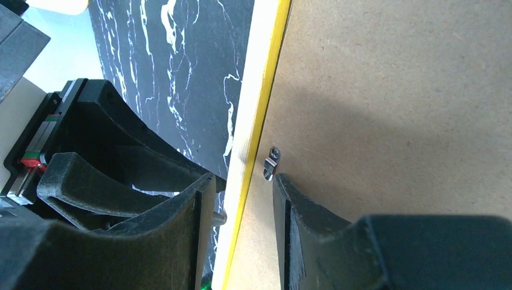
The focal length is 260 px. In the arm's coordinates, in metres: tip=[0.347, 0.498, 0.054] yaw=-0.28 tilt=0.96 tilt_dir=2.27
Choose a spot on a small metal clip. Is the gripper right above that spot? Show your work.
Small metal clip: at (274, 154)
Spot straight below the gripper: (267, 168)
Offset right in the picture ~ 0.005 m
Offset up in the picture ~ 0.011 m
Picture right, in the arm's axes = (cos(yaw), sin(yaw)) = (cos(-0.28), sin(-0.28)) = (0.961, -0.276)
Picture up, in the arm's axes = (-sin(yaw), cos(yaw)) = (0.276, 0.961)
Move = offset right * picture right + offset up * picture up = 0.005 * (0.961, -0.276) + 0.011 * (0.276, 0.961) = (0.008, 0.009) m
New position = tip + move = (0.347, 0.498) + (0.008, 0.009) = (0.355, 0.507) m
Distance to move = sqrt(0.008**2 + 0.009**2) = 0.012 m
Lined up (within 0.02 m)? 0.012 < 0.02, so yes
